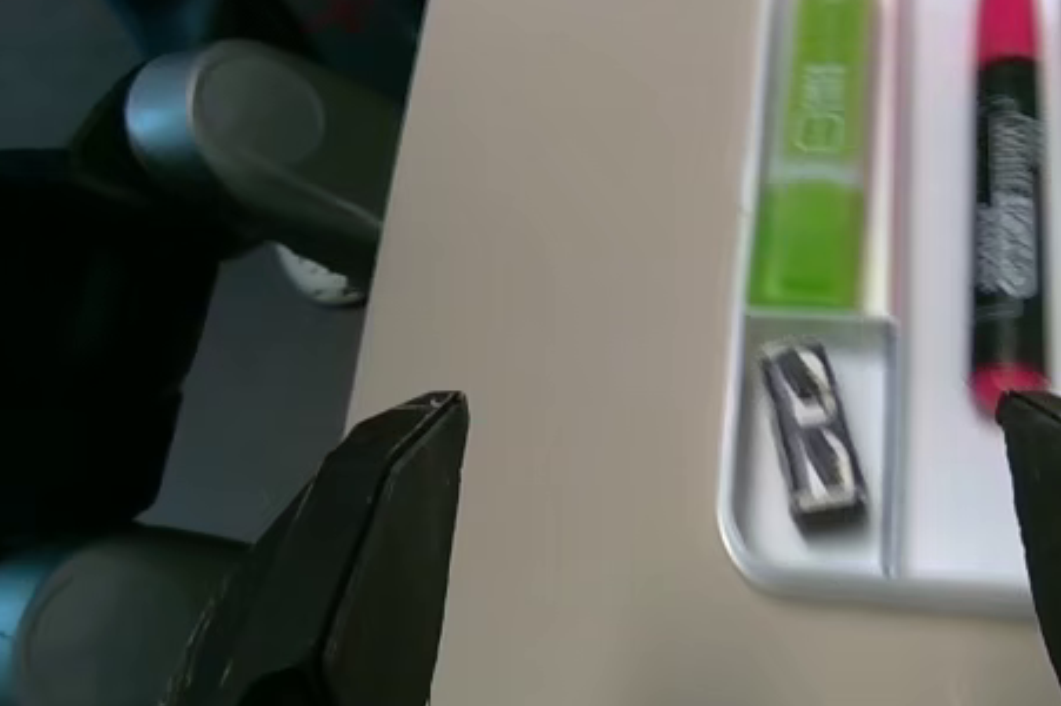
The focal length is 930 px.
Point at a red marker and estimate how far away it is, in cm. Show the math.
Pixel: (1008, 208)
Opposite edges: (977, 195), (1041, 195)
Apparent size = 1041 - 977 = 64 px
Real size ≈ 1.5 cm
Distance = focal length × real size / apparent size = 930 × 1.5 / 64 = 21.8 cm
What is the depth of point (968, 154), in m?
0.24
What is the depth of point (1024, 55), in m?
0.23
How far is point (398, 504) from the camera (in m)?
0.10
